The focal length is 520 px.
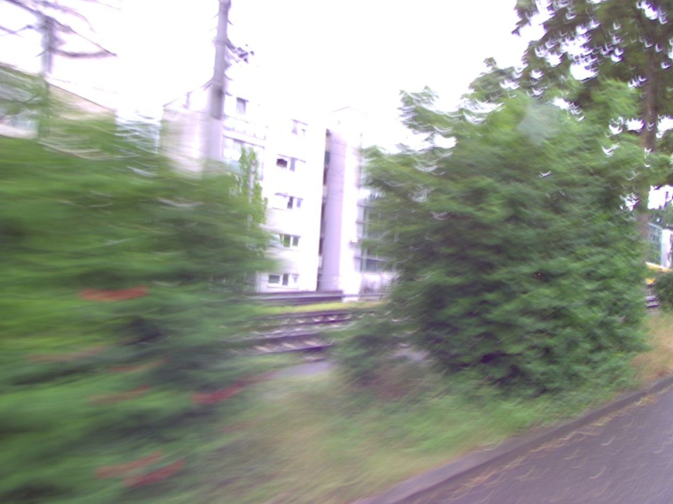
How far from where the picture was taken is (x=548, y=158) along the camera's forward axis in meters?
5.04

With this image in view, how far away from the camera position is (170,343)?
10435 millimetres

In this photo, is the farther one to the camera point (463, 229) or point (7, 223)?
point (463, 229)

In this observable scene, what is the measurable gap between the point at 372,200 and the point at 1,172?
368 centimetres

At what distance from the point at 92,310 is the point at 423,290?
3.53 meters

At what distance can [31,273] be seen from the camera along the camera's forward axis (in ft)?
7.82

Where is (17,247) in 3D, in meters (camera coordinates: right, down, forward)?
(-1.47, -0.02, 2.36)

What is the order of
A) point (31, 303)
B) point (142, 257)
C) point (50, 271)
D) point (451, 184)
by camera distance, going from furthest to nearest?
point (451, 184) → point (142, 257) → point (50, 271) → point (31, 303)

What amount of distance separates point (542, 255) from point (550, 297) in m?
0.43

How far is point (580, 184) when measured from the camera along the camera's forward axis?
226 inches

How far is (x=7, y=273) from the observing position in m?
2.27

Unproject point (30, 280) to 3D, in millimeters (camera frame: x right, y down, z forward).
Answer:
(-1404, 129, 2351)

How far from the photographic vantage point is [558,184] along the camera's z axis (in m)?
5.19

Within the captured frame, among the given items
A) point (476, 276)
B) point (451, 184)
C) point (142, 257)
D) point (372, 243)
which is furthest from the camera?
point (372, 243)

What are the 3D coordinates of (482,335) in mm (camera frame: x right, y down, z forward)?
(1489, 821, 5381)

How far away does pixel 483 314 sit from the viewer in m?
5.15

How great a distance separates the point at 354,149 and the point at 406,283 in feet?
5.57

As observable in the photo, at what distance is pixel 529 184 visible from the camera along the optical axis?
4.81m

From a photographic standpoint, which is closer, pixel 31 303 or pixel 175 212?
pixel 31 303

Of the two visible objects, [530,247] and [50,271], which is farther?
[530,247]

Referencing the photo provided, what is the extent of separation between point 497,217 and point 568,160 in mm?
861

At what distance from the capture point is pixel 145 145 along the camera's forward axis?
304 cm

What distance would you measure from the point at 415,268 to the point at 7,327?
3955mm
